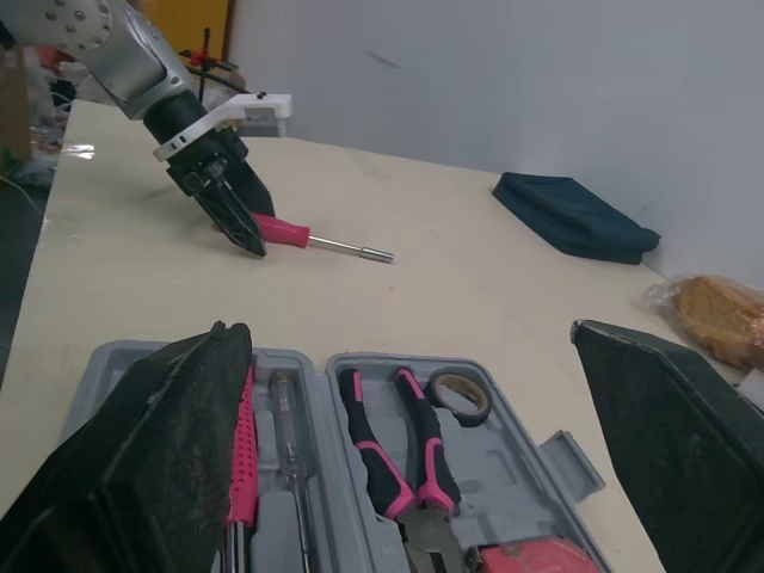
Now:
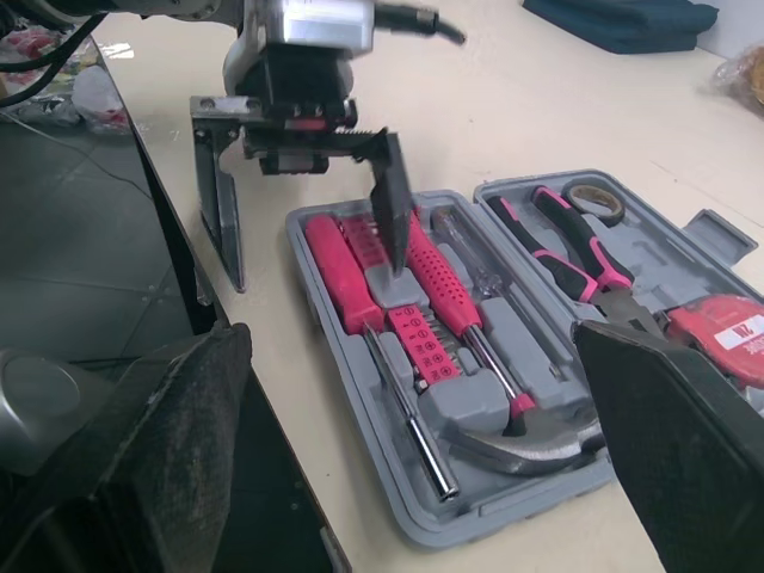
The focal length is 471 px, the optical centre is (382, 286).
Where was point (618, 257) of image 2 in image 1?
[455, 467]
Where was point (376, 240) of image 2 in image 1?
hidden
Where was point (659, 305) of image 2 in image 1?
[479, 537]
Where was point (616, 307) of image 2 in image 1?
[423, 531]
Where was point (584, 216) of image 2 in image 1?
[438, 411]
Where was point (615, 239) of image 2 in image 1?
[465, 443]
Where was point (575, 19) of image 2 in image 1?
[532, 215]
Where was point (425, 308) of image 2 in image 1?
hidden
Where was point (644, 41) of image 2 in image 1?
[588, 247]
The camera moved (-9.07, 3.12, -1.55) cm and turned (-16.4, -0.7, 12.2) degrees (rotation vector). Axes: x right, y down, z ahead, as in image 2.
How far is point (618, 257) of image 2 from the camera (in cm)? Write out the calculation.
Match in image 1: (455, 467)
Lens distortion: small
Without the rotation = (455, 467) rotated by (16.4, 0.7, -12.2) degrees = (477, 307)
Shift in x = 477 - 618 = -141 px
Pixels from centre = 477 - 382 = 95 px
Depth = (focal length * move right - pixels from centre * move ahead) / shift = (471 * (-9.07) - 95 * (-1.55)) / (-141) = (-4271.97 - (-147.25)) / (-141) = -4124.72 / (-141) = 29.3 cm
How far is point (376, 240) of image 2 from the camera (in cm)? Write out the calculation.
Match in image 1: hidden, so can't triangulate
Estimated depth: about 27.4 cm
